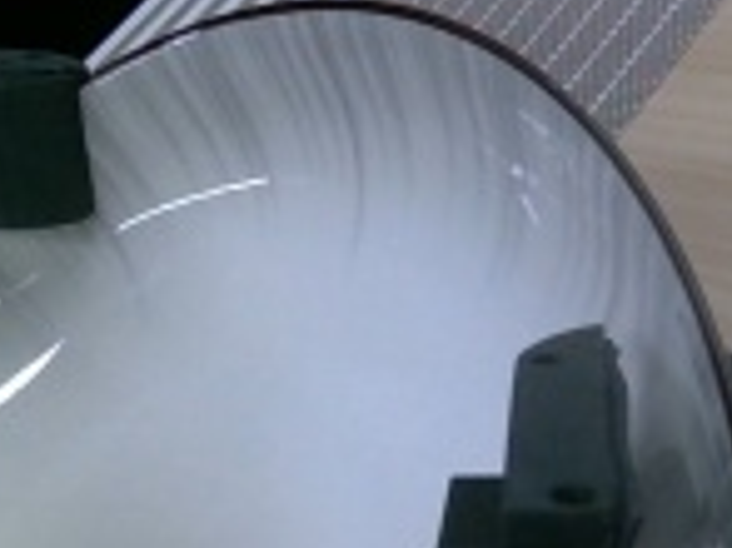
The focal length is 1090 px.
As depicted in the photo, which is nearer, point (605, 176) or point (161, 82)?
point (605, 176)

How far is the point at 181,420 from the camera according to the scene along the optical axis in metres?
0.186

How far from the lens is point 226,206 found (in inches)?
7.25

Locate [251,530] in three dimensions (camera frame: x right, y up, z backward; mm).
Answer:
(-18, -41, -177)

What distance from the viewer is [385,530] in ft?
0.544

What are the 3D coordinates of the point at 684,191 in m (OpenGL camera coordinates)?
(0.062, 0.016, -0.205)

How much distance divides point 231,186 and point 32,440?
0.184ft

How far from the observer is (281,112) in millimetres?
176

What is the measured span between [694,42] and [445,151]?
0.101m

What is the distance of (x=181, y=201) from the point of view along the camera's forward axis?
0.185 meters

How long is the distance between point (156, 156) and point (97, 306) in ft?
0.094

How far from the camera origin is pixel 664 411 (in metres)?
0.107

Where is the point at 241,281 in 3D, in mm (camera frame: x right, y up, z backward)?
(-19, -1, -185)

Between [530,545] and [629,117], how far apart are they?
17.5 centimetres

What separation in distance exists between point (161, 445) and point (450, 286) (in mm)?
57

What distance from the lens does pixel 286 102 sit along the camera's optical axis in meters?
0.175

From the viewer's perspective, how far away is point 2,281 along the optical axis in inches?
7.65

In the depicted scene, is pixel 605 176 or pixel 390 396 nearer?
pixel 605 176

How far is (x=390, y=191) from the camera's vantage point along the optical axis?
0.562ft

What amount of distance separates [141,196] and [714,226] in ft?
0.328
